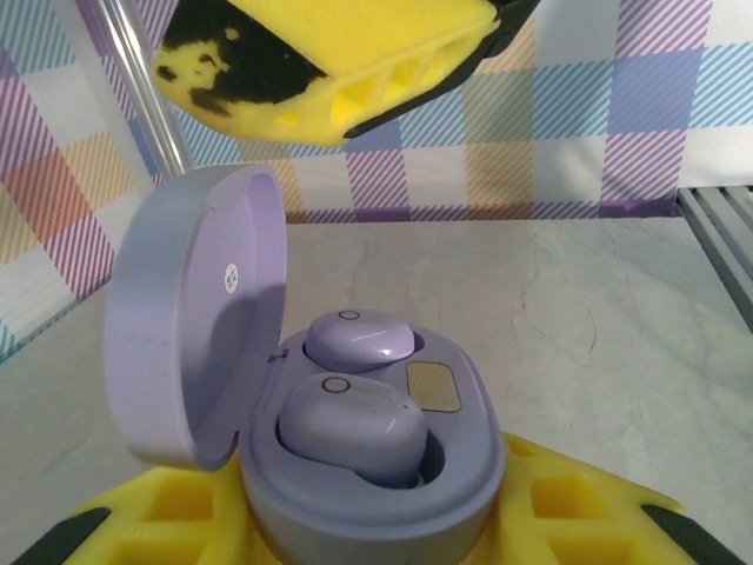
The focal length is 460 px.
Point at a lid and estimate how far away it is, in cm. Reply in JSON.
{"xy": [160, 303], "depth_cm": 4.8}
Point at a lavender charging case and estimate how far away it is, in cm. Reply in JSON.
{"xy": [200, 370], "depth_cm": 7.0}
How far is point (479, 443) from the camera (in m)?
0.06
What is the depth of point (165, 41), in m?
0.07
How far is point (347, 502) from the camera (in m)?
0.05
